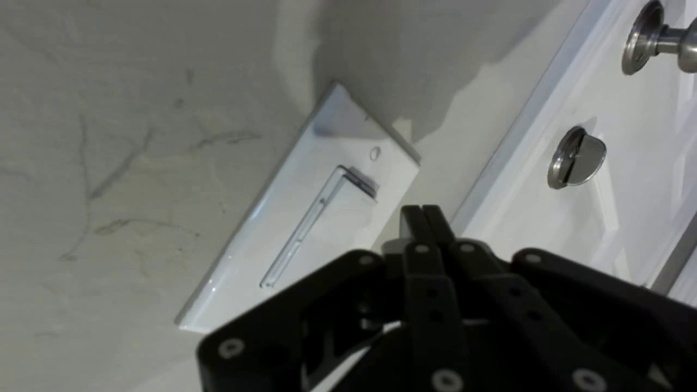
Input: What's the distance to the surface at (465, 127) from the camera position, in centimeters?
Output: Approximately 24.9cm.
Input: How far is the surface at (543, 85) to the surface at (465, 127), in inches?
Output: I get 3.3in.
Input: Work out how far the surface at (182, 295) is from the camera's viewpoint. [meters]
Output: Depth: 0.165m.
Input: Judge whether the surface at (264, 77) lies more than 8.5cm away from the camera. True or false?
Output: true
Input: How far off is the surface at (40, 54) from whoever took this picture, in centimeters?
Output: It's 11.0cm away.
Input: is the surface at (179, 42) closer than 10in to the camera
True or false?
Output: true
